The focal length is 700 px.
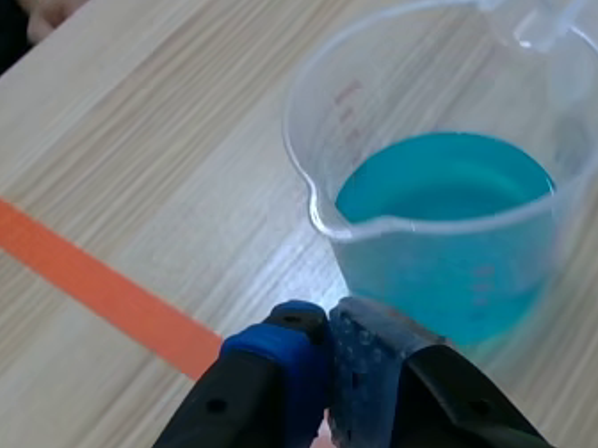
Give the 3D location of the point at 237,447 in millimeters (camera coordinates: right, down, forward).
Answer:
(-7, 26, 80)

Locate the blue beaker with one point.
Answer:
(456,217)

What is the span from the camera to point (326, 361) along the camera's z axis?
0.387ft

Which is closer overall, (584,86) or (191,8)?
(584,86)

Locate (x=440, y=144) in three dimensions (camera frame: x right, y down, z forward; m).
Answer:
(0.053, -0.029, 0.271)

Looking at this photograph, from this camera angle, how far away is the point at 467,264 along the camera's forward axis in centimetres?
20.0

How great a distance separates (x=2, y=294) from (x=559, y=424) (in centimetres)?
23.3

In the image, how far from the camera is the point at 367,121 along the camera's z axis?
0.256 metres

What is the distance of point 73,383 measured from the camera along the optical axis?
0.269 meters

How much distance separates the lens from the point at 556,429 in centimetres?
22.7

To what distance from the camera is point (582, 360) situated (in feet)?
0.789

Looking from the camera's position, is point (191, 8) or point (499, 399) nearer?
point (499, 399)

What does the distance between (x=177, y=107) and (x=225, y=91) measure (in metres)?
0.025

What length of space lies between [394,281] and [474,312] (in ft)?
0.101

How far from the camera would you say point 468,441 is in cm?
8.1

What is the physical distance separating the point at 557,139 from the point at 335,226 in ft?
0.319

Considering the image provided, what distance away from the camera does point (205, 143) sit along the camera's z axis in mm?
340

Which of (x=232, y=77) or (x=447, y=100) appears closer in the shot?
(x=447, y=100)
